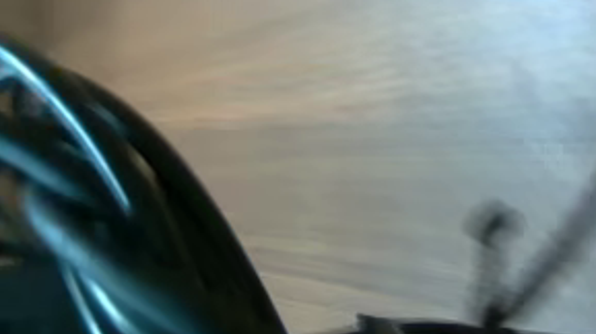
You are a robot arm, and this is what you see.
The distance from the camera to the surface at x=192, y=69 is 18 inches.
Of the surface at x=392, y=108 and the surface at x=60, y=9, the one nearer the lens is the surface at x=392, y=108.
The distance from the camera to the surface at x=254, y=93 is 15 inches.
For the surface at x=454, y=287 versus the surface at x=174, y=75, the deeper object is the surface at x=174, y=75.
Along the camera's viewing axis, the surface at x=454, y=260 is 11 inches out.
